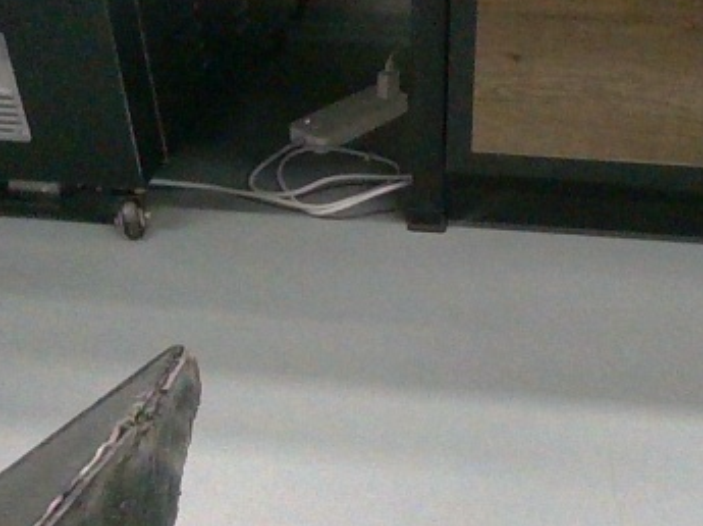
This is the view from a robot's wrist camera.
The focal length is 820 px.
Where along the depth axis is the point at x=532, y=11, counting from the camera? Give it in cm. 91.6
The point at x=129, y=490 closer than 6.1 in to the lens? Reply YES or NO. YES
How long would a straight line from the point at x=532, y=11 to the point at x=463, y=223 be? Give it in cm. 29.6
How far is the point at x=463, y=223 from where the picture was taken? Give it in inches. 42.5
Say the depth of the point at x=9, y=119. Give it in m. 1.105
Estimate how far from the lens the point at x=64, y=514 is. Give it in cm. 7.6
